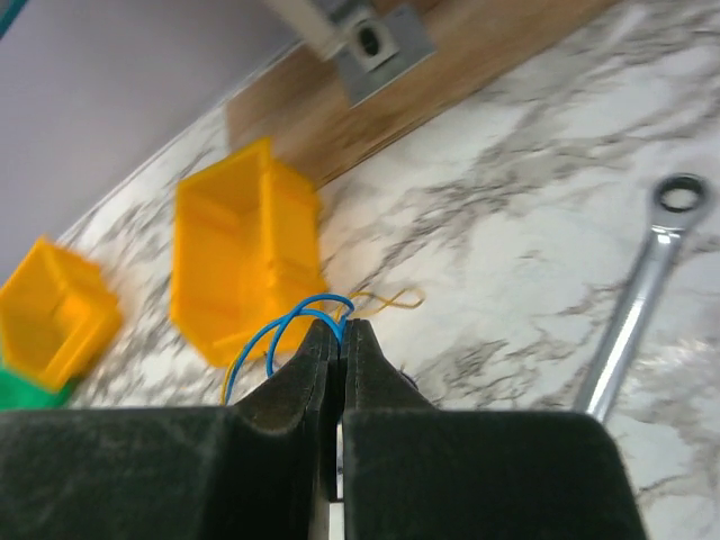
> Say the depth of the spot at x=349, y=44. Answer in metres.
From where the picture was taken, the spot at x=349, y=44 is about 0.430 m away.
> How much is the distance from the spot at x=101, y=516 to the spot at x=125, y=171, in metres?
A straight line from the spot at x=101, y=516 to the spot at x=125, y=171 would be 0.790 m long.
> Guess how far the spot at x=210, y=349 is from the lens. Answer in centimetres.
The estimated depth of the spot at x=210, y=349 from the camera is 39.7 cm.
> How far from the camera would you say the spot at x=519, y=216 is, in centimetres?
The range from the camera to the spot at x=519, y=216 is 33.8 cm.
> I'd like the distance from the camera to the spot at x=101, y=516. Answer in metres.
The spot at x=101, y=516 is at a depth of 0.029 m.
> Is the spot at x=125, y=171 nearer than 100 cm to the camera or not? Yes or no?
yes
